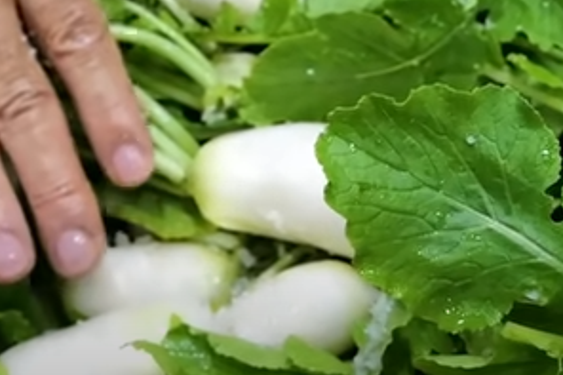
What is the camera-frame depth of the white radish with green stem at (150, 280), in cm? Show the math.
Edges: (65, 281), (236, 276)
True span across the view ≈ 5.0 cm
Apparent span = √((236 - 65)² + (281 - 276)²) = 171 px
Focal length ≈ 1410 px
Distance = focal length × true span / apparent span = 1410 × 5.0 / 171 = 41.2 cm
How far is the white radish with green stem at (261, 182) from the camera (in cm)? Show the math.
Edges: (193, 158), (353, 256)
True span across the view ≈ 5.4 cm
Apparent span = √((353 - 193)² + (256 - 158)²) = 188 px
Distance = focal length × true span / apparent span = 1410 × 5.4 / 188 = 40.5 cm
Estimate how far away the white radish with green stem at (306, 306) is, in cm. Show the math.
Edges: (214, 324), (378, 293)
True span across the view ≈ 4.7 cm
Apparent span = √((378 - 214)² + (324 - 293)²) = 167 px
Distance = focal length × true span / apparent span = 1410 × 4.7 / 167 = 39.7 cm
